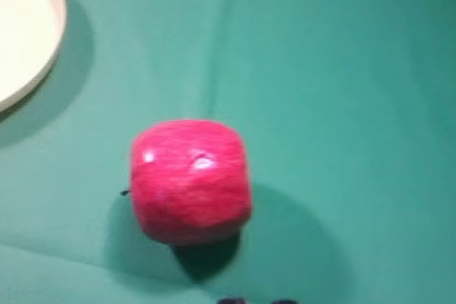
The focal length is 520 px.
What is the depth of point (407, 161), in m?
0.375
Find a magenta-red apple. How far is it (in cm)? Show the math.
Pixel: (189, 181)
Endpoints: (184, 120), (195, 244)
Size in pixels = √((195 − 184)² + (244 − 120)²) = 124 px
Actual size ≈ 7.1 cm
Distance = focal length × actual size / size in pixels = 520 × 7.1 / 124 = 29.8 cm
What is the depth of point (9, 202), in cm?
35.0
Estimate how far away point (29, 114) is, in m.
0.383
